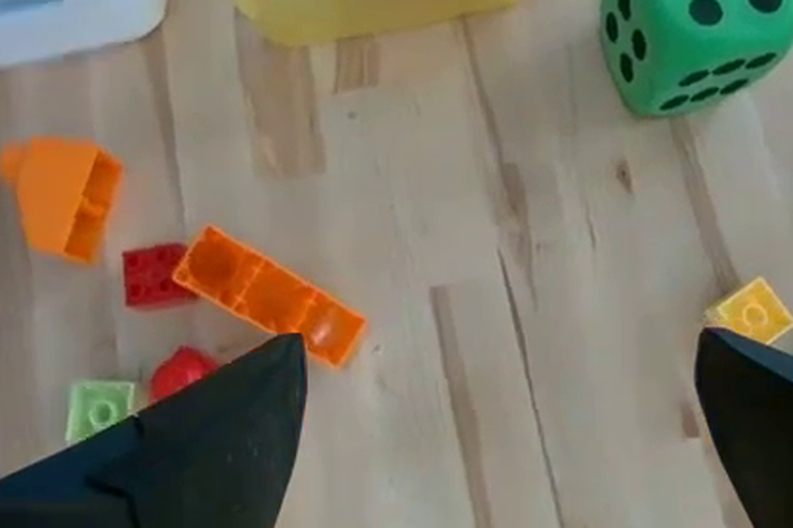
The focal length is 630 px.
Q: If this shot were displayed unmirrored, unlike a selfie preview, is the orange long block near (224, 270) on the left or right of the green block near (102, 398)?
A: right
Q: If the camera pans left, will the green block near (102, 398) drift toward the middle of the frame?
A: yes
Q: If the robot kept only the right half of the image, would the orange long block near (224, 270) still be visible?
A: no
Q: Viewed upside down, would the green block near (102, 398) look higher in the photo than the orange long block near (224, 270)?
A: yes
